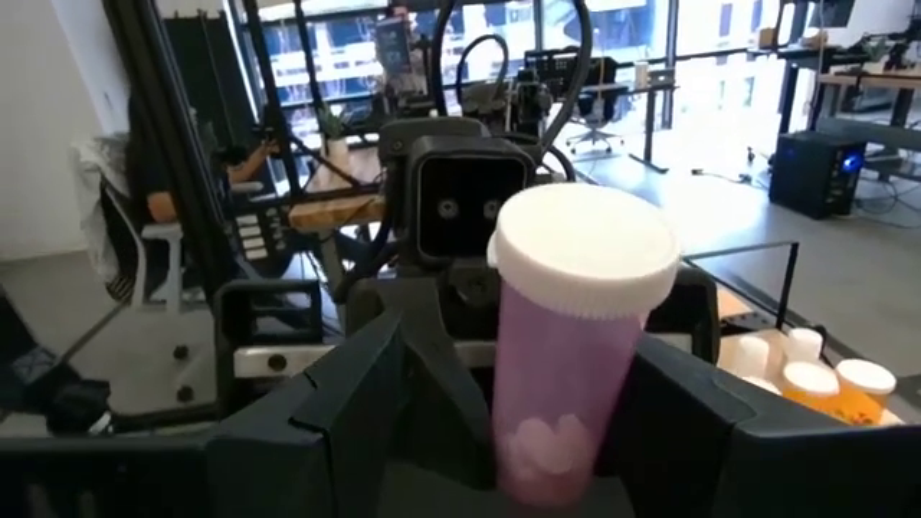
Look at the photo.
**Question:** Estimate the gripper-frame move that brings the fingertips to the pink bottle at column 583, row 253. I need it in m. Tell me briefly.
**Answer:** Looks like 0.006 metres right, 0.034 metres up and 0.037 metres back.

